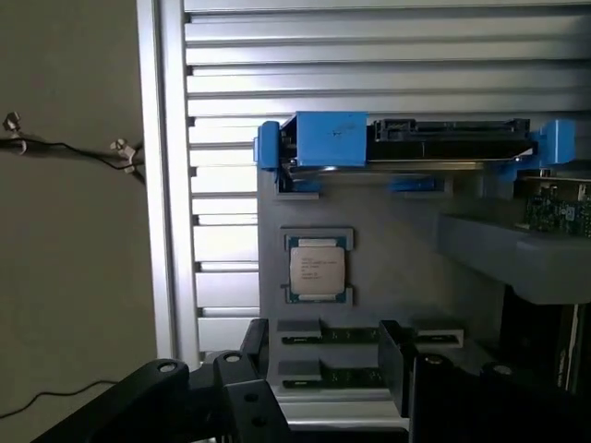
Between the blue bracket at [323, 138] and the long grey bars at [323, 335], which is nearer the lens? the blue bracket
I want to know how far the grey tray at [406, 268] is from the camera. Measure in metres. about 0.291m
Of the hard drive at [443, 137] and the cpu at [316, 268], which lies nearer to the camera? the hard drive
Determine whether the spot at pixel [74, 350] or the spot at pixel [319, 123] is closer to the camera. the spot at pixel [319, 123]
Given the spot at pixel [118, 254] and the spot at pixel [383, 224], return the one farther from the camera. the spot at pixel [118, 254]
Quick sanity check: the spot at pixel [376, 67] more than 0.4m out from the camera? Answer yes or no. no
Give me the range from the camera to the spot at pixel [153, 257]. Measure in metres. about 0.295m
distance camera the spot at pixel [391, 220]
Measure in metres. about 0.287m
